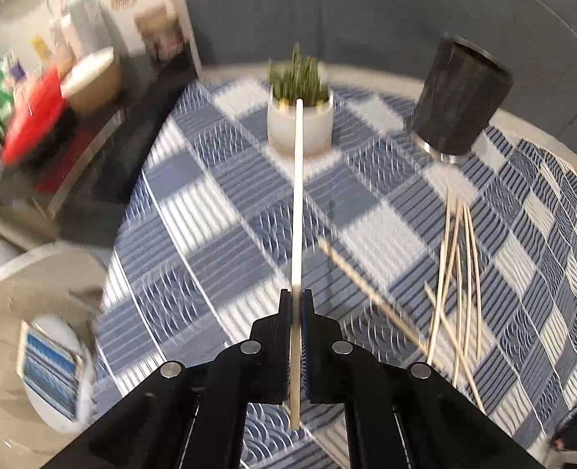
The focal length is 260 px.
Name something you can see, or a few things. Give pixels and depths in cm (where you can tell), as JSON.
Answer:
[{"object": "cluttered shelf", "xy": [45, 101]}, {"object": "pale wooden chopstick", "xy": [298, 197]}, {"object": "tall black utensil holder", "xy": [460, 97], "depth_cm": 21.9}, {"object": "white pot", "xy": [317, 130], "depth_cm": 27.0}]

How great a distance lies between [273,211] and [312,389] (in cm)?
22.5

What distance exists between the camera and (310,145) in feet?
0.94

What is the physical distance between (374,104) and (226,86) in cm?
25.0

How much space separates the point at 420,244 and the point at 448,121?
165 mm

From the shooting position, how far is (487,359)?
0.655 ft

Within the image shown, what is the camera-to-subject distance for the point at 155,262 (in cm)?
25.1

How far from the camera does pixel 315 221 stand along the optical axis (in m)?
0.27

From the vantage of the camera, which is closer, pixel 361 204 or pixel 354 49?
pixel 361 204

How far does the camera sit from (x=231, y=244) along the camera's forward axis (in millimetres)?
260

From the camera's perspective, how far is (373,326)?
0.737 ft

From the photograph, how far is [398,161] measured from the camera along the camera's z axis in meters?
0.31

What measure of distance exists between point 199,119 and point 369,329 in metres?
0.36

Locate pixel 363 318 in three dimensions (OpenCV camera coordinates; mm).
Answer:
(72, 80, 228)

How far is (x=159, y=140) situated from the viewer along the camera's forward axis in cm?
32.8

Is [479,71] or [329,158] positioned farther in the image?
[329,158]

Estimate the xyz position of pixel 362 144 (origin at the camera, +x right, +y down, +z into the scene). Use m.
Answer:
(0.098, -0.120, 0.317)

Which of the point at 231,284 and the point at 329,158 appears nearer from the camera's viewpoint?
the point at 231,284
